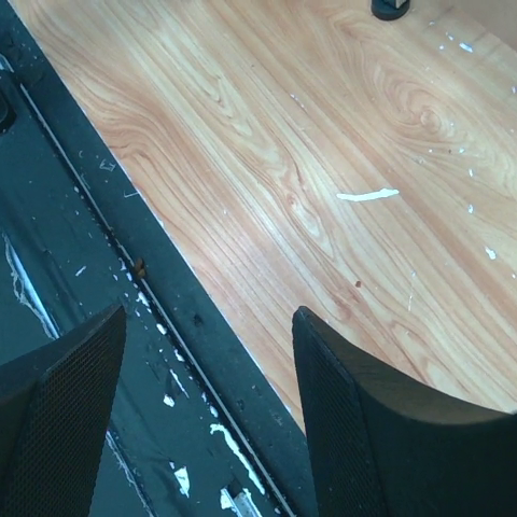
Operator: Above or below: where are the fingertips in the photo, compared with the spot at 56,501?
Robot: above
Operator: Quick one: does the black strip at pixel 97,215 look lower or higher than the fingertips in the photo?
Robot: higher
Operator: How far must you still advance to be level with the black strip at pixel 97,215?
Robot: approximately 14.4 cm
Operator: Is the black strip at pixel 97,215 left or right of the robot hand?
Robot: left
